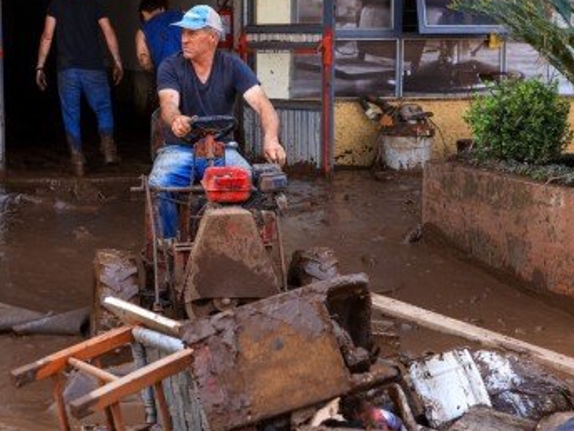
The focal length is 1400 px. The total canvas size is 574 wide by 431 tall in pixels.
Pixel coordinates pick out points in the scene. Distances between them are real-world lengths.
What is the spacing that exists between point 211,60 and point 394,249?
287 cm

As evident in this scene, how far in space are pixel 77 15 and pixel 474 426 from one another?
348 inches

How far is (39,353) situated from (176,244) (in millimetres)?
1250

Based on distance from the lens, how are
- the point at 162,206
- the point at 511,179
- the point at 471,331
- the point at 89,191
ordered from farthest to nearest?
the point at 89,191 > the point at 511,179 > the point at 162,206 > the point at 471,331

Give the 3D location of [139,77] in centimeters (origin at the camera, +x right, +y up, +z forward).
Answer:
(-184, 172, 1742)

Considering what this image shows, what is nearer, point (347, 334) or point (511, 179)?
point (347, 334)

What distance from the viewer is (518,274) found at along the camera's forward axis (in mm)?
9471

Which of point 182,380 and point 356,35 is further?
point 356,35

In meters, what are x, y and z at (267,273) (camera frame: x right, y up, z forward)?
(-0.09, -0.28, 6.81)

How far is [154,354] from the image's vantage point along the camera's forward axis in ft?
18.5

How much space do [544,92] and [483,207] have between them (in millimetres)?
961

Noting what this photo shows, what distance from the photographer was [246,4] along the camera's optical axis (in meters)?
13.6

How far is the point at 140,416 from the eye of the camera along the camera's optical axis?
6780mm

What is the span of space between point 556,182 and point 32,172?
5.52 meters

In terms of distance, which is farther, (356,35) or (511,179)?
(356,35)

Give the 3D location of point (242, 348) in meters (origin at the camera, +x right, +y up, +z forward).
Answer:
(-0.16, -0.49, 5.18)

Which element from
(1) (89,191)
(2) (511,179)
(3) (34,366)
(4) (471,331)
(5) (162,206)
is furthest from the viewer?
(1) (89,191)

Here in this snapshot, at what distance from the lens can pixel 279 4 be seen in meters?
13.4

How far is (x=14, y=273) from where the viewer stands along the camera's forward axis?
9776 millimetres

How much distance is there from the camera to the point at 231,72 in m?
8.25

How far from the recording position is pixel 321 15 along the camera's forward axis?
13247 millimetres

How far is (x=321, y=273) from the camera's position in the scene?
25.0ft

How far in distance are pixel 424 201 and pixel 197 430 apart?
18.3ft
